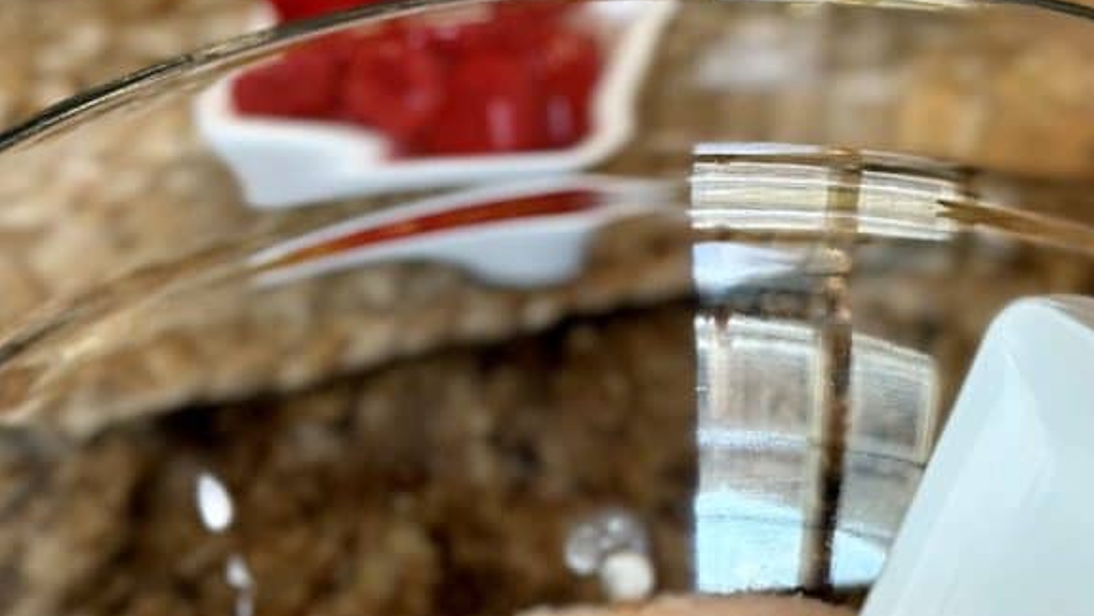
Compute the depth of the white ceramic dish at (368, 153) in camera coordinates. 0.734 meters.
